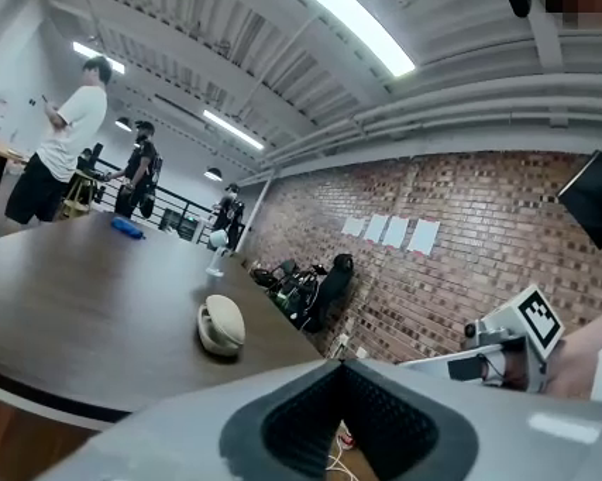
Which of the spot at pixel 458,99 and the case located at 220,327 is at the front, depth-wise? case located at 220,327
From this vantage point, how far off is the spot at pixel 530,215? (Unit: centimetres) 91.6
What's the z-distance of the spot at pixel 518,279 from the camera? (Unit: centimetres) 88.2
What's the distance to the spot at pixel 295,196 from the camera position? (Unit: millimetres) 3829
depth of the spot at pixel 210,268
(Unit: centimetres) 83.0
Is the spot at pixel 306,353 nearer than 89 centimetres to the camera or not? Yes.
